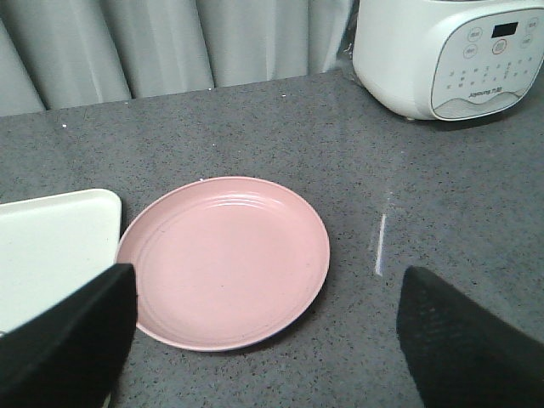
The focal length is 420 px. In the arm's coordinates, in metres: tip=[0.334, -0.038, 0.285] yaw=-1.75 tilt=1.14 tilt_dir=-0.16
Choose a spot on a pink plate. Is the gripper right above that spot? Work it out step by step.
Pink plate: pixel (225, 246)
Going straight down, the gripper lands: below the image
Error right in the image ≈ -0.051 m
Error up in the image ≈ 0.194 m
Image right, in the arm's axes = (cos(yaw), sin(yaw)) = (cos(-1.75), sin(-1.75)) = (-0.178, -0.984)
Image up, in the arm's axes = (-sin(yaw), cos(yaw)) = (0.984, -0.178)
Move = error right × image right + error up × image up = -0.051 × (-0.178, -0.984) + 0.194 × (0.984, -0.178) = (0.200, 0.016) m
Target = tip + move = (0.334, -0.038) + (0.200, 0.016) = (0.534, -0.022) m
Length of the move = √(0.200² + 0.016²) = 0.201 m
Lined up (within 0.02 m)? 0.201 ≥ 0.02, so no
